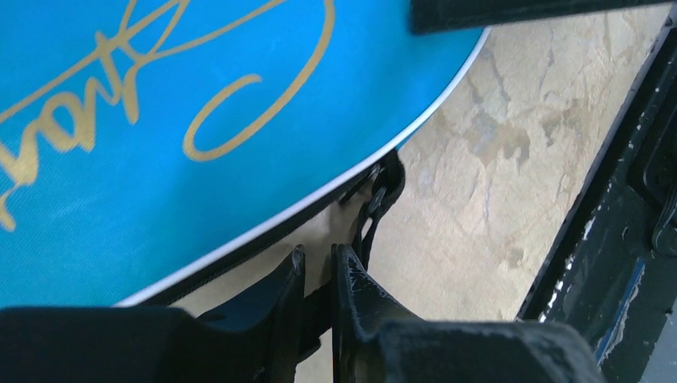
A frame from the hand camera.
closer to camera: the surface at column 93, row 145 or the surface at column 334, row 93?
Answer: surface at column 93, row 145
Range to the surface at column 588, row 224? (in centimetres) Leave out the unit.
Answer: 22.1
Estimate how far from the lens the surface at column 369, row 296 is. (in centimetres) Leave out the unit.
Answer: 9.3
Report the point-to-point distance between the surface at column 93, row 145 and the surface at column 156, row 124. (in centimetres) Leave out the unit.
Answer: 1.7
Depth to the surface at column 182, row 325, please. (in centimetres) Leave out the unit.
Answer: 3.8
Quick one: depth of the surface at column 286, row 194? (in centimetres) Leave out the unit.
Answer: 11.4
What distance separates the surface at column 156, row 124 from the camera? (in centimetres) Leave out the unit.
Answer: 9.9
